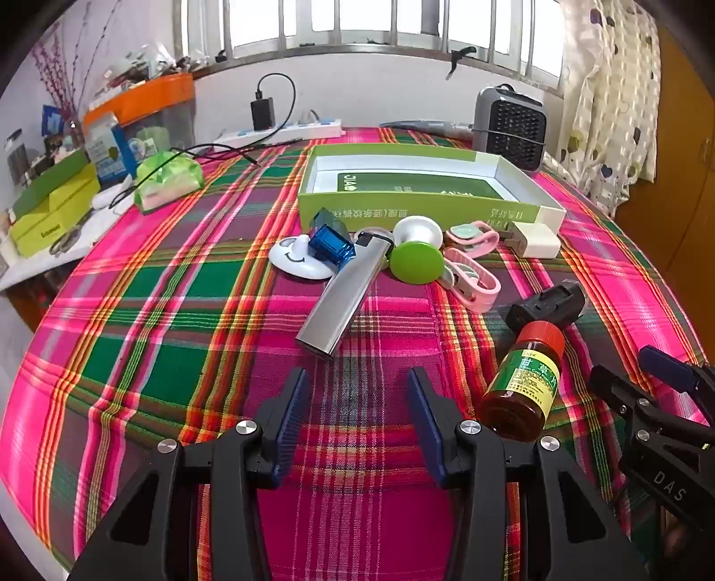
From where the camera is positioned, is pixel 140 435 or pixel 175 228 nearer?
pixel 140 435

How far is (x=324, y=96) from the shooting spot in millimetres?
548

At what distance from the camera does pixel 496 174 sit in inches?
12.00

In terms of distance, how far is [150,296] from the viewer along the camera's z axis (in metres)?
0.167

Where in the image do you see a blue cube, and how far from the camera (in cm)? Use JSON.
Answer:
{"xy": [330, 242], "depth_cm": 14.8}

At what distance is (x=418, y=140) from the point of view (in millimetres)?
447

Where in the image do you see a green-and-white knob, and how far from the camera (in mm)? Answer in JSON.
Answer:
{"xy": [413, 262], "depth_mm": 158}

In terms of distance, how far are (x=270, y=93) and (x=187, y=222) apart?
1.753 feet

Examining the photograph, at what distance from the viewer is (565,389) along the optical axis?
0.116 meters

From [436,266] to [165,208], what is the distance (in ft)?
1.068

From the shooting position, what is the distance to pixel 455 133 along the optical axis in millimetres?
459

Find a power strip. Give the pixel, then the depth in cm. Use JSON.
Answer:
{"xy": [286, 132], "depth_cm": 42.6}

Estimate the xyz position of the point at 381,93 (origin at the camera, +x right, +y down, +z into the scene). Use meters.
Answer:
(0.064, -0.537, 0.550)

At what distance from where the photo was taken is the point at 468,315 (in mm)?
154

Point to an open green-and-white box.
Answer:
(424, 210)

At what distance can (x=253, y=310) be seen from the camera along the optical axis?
0.516ft

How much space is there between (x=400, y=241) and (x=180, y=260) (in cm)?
17.6

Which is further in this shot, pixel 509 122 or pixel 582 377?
pixel 509 122

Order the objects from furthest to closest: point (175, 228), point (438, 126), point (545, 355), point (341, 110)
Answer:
point (341, 110)
point (438, 126)
point (175, 228)
point (545, 355)

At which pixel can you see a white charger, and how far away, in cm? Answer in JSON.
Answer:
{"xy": [536, 239], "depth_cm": 18.1}

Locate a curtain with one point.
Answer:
(611, 98)

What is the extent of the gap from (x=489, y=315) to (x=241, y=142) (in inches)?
20.22

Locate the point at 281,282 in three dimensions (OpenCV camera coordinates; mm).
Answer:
(-49, -14, 173)
